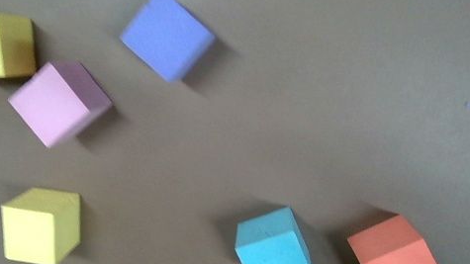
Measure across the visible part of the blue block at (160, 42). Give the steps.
Real size ≈ 5.9 cm
Endpoints: (144, 62), (188, 12)
Apparent size = √((188 - 144)² + (62 - 12)²) = 67 px
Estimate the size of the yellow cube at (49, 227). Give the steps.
Real size ≈ 8.2 cm
Endpoints: (3, 227), (79, 227)
Apparent size = 79 - 3 = 76 px
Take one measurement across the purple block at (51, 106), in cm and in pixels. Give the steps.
Real size ≈ 8.3 cm
Endpoints: (28, 126), (90, 75)
Apparent size = √((90 - 28)² + (126 - 75)²) = 80 px
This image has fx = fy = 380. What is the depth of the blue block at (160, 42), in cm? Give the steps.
Distance from the camera = focal length × real size / apparent size = 380 × 5.9 / 67 = 33.5 cm
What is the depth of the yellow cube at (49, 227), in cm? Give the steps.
Distance from the camera = focal length × real size / apparent size = 380 × 8.2 / 76 = 41.0 cm
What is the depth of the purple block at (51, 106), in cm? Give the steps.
Distance from the camera = focal length × real size / apparent size = 380 × 8.3 / 80 = 39.4 cm
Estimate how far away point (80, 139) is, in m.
0.44
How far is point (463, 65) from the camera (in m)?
0.37
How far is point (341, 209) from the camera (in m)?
0.42
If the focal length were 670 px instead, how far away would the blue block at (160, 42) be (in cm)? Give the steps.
Distance from the camera = focal length × real size / apparent size = 670 × 5.9 / 67 = 59.0 cm
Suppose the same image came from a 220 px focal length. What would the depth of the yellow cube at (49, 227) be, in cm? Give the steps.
Distance from the camera = focal length × real size / apparent size = 220 × 8.2 / 76 = 23.7 cm
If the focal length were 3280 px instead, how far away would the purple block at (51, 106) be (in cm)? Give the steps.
Distance from the camera = focal length × real size / apparent size = 3280 × 8.3 / 80 = 340.3 cm
